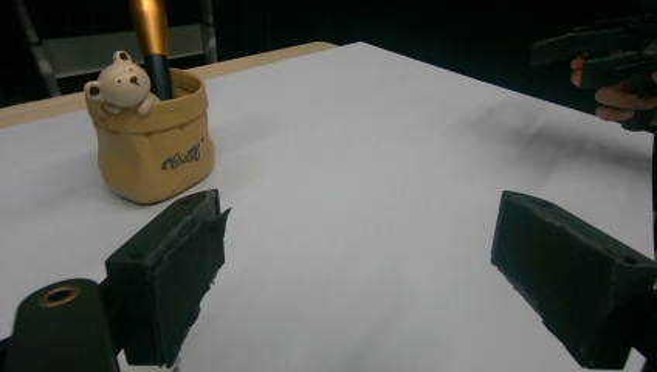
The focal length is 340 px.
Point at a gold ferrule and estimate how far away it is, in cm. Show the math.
Position in the image: (146, 19)
Edges: (135, 28), (165, 26)
Apparent size = sqrt((165 - 135)**2 + (28 - 26)**2) = 30 px
Actual size ~ 2.1 cm
Depth = focal length * actual size / apparent size = 340 * 2.1 / 30 = 23.8 cm
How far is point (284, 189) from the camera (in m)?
0.288
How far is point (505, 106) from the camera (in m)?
0.494
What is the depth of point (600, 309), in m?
0.066
